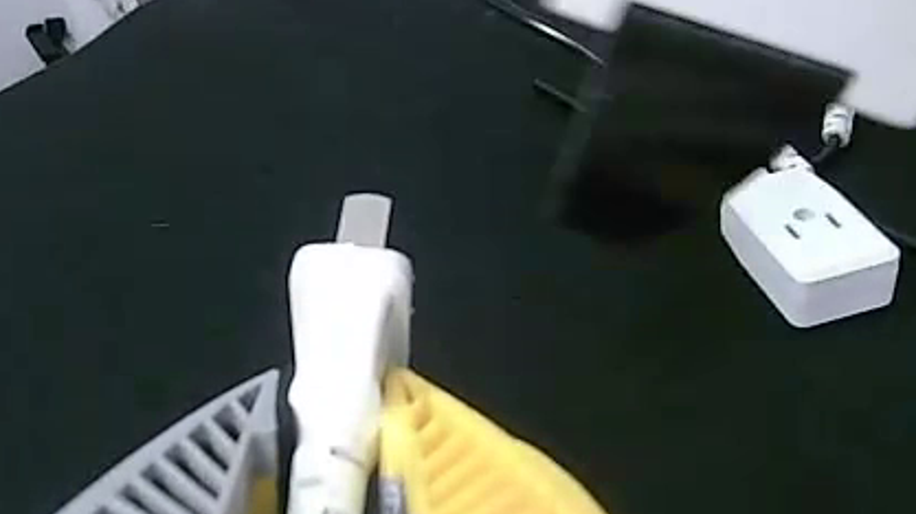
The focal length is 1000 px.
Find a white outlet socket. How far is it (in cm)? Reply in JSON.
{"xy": [809, 251], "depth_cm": 28.1}
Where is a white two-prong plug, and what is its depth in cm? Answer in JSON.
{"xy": [341, 345], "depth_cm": 11.6}
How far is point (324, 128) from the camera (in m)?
0.42
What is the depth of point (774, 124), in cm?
13.1
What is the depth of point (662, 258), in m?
0.32
